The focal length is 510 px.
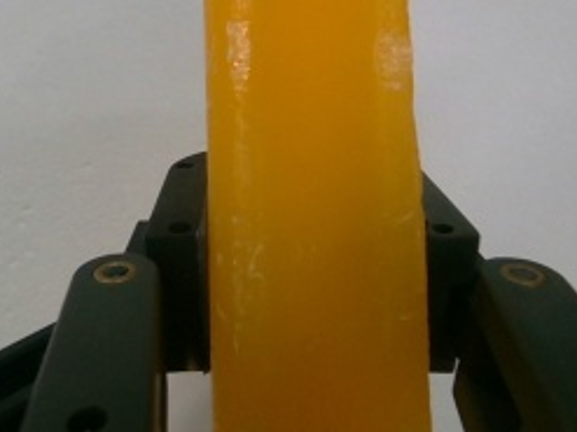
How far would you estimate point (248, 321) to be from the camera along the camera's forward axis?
0.241 feet

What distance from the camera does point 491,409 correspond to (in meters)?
0.074

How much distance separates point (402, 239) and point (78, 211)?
11.9 cm

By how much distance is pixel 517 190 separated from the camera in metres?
0.181

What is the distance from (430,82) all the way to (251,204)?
0.132 meters

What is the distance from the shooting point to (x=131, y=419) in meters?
0.051

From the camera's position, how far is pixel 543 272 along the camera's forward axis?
0.079 m

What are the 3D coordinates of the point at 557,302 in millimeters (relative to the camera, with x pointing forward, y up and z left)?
(72, -12, -37)

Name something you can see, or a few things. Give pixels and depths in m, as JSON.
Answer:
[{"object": "slab", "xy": [311, 208], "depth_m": 0.075}]

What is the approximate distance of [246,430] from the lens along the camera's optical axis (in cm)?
7.3

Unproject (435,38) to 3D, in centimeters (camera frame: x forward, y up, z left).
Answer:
(18.8, 6.5, -5.4)

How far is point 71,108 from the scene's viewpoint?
0.165 metres

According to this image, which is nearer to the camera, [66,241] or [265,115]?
[265,115]

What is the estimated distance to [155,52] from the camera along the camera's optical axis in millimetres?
173

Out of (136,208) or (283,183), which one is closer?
(283,183)

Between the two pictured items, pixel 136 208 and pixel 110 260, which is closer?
pixel 110 260

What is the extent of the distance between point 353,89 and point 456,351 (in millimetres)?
45

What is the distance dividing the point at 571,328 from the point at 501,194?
0.121 meters
